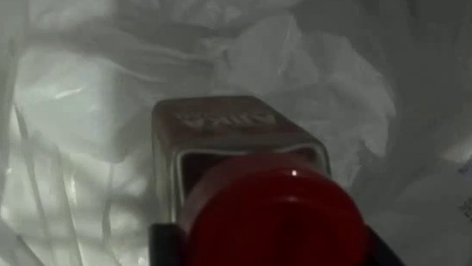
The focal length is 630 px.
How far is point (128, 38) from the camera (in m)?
0.258
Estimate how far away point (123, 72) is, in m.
0.261
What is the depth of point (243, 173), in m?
0.151
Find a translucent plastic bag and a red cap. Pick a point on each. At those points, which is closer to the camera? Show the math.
Translucent plastic bag: pixel (464, 33), depth ~ 26.5 cm
Red cap: pixel (272, 226), depth ~ 14.8 cm
Comparison: 14.8 < 26.5
Answer: red cap
